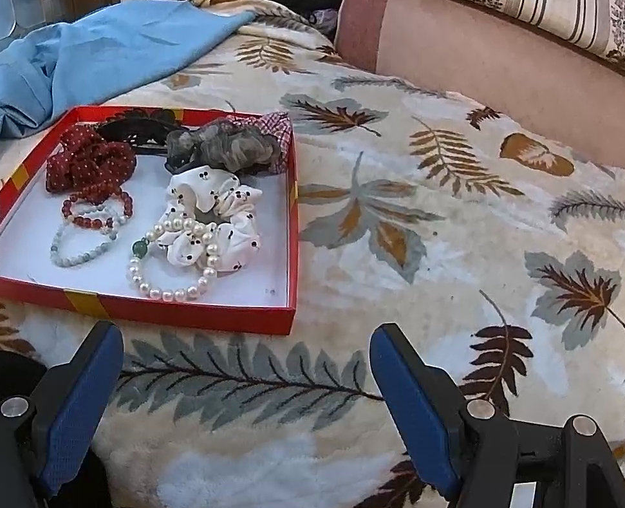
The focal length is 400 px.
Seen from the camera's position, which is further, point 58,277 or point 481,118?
point 481,118

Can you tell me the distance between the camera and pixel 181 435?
0.695 ft

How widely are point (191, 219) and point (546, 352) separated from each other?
12.13 inches

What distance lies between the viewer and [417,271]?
13.08 inches

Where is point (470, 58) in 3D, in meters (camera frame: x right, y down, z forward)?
(0.301, -0.341, 0.617)

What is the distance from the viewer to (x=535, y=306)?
32.1 centimetres

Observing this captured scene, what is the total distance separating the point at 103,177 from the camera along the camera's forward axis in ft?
1.009

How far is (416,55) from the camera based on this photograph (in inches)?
25.64

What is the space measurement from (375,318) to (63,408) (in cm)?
24.1

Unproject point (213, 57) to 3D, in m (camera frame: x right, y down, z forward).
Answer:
(-0.159, -0.330, 0.590)

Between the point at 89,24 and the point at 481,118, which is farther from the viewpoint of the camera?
the point at 89,24

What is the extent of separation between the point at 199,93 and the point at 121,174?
0.721 feet

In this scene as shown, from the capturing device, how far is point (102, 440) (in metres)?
0.210

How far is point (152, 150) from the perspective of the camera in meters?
0.371

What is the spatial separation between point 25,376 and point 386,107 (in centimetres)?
54.7

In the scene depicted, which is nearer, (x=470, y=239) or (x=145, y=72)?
(x=470, y=239)

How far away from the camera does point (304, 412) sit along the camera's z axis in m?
0.230

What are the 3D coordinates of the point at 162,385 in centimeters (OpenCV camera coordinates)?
(-9.1, 8.5, 22.7)

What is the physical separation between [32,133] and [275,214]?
0.322m

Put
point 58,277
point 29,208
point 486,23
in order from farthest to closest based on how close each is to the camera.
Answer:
point 486,23, point 29,208, point 58,277

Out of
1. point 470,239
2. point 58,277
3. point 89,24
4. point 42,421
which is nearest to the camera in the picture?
point 42,421

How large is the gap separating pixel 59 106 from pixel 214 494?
0.467 metres

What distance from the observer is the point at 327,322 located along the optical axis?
0.278 meters
